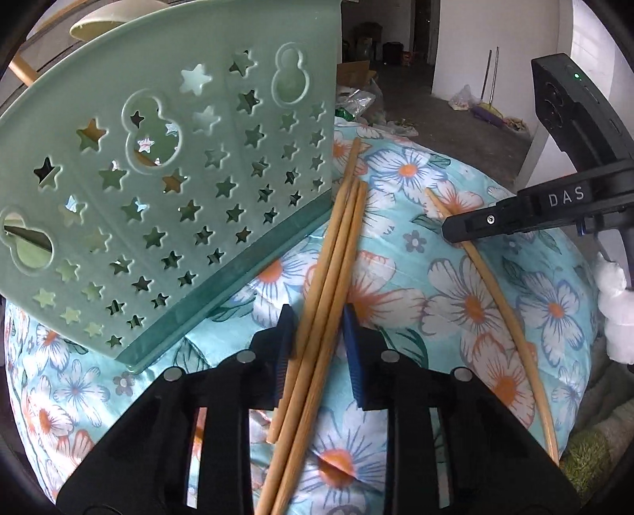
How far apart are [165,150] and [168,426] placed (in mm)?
84

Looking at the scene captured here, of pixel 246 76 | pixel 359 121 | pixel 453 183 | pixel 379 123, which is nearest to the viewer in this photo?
pixel 246 76

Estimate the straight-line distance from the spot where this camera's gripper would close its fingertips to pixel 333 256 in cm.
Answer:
3.5

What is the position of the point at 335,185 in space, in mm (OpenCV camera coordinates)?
(12, -52, 186)

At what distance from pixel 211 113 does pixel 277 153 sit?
0.04 metres

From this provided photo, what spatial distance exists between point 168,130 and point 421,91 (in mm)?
2818

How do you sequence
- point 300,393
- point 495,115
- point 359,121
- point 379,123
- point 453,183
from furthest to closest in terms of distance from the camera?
point 495,115 → point 379,123 → point 359,121 → point 453,183 → point 300,393

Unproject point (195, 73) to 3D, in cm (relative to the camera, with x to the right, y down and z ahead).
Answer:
(-3.9, -5.7, 5.4)

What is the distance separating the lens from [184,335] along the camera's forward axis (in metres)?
0.12

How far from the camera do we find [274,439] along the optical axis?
0.08 m

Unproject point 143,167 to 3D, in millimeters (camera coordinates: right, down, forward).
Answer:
(-58, -28, 62)

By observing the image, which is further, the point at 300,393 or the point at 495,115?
the point at 495,115

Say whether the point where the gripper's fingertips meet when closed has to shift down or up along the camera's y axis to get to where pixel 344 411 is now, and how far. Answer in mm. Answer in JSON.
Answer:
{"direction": "down", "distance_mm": 38}

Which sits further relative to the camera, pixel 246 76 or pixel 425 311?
pixel 425 311

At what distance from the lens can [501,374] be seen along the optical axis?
0.09 meters

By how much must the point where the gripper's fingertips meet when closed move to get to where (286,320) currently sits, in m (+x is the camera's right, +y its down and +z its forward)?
(-0.014, -0.005, -0.026)

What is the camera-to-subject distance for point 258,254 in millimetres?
138

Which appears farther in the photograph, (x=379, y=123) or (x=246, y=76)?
(x=379, y=123)

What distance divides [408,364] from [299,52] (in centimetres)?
12.5

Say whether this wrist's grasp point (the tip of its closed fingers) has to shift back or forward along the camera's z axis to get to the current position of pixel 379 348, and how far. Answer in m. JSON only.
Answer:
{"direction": "back", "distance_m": 0.048}

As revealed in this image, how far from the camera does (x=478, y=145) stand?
126.1cm

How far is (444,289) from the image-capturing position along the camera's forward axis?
12.9 cm

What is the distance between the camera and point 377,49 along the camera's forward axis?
9.320ft

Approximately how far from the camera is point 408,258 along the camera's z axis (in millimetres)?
144

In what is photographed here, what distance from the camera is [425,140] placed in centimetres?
124.9

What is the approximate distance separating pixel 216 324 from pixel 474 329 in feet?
0.47

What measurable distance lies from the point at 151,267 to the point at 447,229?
174 millimetres
